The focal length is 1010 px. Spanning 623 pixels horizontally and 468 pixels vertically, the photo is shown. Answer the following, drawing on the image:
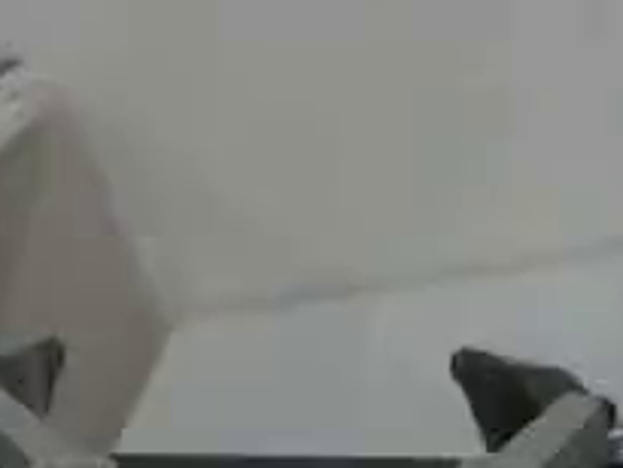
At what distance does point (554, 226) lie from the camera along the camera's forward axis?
0.76m

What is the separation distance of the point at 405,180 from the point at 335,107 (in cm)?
7.5

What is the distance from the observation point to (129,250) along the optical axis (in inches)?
31.76

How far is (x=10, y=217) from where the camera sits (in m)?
0.81

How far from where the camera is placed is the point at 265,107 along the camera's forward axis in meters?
0.75

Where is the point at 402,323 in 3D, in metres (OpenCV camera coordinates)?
(0.062, 0.061, 0.727)

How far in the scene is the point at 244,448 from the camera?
0.63 meters

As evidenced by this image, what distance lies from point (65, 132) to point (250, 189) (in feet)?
0.51

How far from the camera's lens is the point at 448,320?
71.8cm

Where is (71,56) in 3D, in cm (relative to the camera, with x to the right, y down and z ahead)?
(-18.6, -13.8, 75.5)

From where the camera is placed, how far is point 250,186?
775 millimetres

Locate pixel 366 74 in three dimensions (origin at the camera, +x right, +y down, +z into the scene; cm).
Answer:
(3.9, -11.8, 73.2)

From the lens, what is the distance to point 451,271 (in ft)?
2.54

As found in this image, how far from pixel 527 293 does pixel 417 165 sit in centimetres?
11.8

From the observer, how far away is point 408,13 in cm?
71.2
